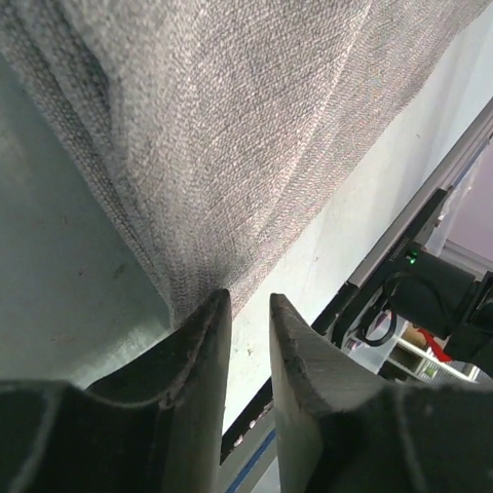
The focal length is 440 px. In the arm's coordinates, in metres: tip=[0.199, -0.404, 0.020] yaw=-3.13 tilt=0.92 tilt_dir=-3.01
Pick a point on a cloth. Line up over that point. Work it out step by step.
Cloth: pixel (219, 103)
Where the gripper would land: (232, 294)
Gap right in the image ≈ -0.007 m
Gap up in the image ≈ 0.074 m
Image right, in the arm's axes = (cos(yaw), sin(yaw)) = (cos(-3.13), sin(-3.13)) = (-1.000, -0.012)
Image up, in the arm's axes = (-sin(yaw), cos(yaw)) = (0.012, -1.000)
Move = gap right · image right + gap up · image up = -0.007 · (-1.000, -0.012) + 0.074 · (0.012, -1.000) = (0.008, -0.074) m
New position = tip + move = (0.199, -0.404) + (0.008, -0.074) = (0.207, -0.478) m
Distance to move = √(0.008² + (-0.074)²) = 0.074 m
Lined up before the move (within 0.02 m)? 0.074 ≥ 0.02, so no
